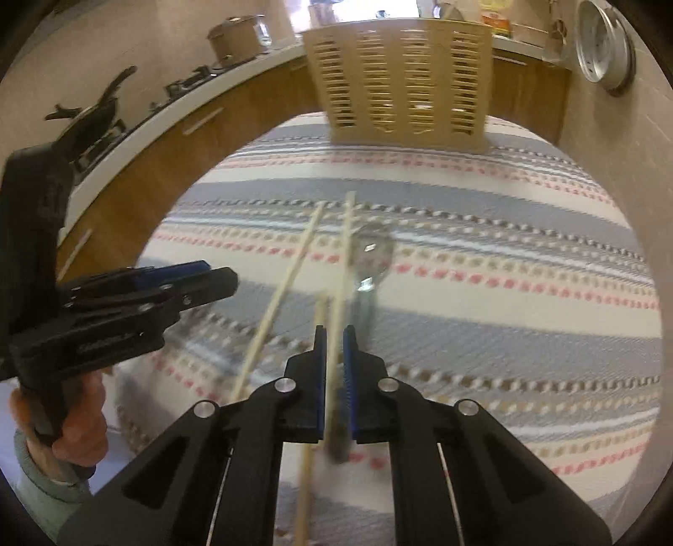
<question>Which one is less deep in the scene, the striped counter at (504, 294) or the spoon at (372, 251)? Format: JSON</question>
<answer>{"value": "striped counter"}</answer>
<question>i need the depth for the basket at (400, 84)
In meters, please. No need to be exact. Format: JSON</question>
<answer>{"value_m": 0.19}</answer>
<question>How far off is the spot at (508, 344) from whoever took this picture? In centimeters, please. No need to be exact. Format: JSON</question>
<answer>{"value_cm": 13}</answer>
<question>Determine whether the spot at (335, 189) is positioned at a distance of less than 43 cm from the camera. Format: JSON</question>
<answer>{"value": true}</answer>
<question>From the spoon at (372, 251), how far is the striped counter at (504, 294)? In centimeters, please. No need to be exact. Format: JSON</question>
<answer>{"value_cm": 10}</answer>
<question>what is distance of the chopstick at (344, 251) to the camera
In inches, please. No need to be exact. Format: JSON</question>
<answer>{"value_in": 8}</answer>
